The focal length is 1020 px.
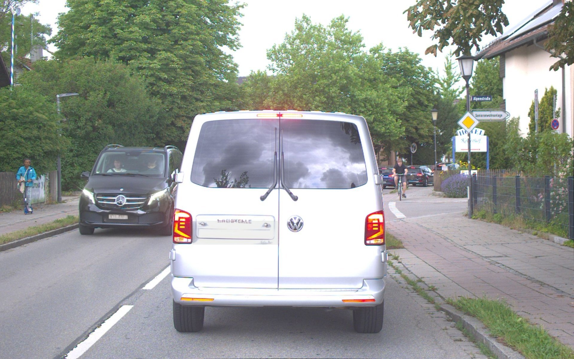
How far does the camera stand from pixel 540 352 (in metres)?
7.43

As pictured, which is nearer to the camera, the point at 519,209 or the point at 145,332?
the point at 145,332

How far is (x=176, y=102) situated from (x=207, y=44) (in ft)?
13.9

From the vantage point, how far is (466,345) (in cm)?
875

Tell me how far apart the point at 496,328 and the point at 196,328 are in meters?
2.55

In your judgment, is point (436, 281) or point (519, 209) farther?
point (519, 209)

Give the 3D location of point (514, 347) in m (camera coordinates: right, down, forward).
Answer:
(1.76, 1.31, 7.84)

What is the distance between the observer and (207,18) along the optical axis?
56372mm

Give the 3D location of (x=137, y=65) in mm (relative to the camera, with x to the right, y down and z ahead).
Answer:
(-6698, -4958, 46496)

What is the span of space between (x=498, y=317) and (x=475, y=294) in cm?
270

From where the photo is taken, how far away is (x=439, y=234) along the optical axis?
20.5 metres

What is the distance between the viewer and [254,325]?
920 centimetres

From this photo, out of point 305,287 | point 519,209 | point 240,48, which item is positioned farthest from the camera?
point 240,48

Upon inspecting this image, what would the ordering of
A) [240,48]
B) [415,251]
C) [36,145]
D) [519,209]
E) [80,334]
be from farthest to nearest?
1. [240,48]
2. [36,145]
3. [519,209]
4. [415,251]
5. [80,334]

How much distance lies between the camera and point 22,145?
99.7 ft

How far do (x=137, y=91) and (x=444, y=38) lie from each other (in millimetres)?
31934

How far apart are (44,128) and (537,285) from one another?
21.4 meters

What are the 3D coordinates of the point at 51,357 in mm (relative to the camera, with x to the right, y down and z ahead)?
(-1829, 1415, 8034)

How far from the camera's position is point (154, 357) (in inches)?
320

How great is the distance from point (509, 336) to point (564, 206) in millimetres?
11894

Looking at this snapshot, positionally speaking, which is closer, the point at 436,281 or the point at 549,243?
the point at 436,281

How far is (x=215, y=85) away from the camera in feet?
185

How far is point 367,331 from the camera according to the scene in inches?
330
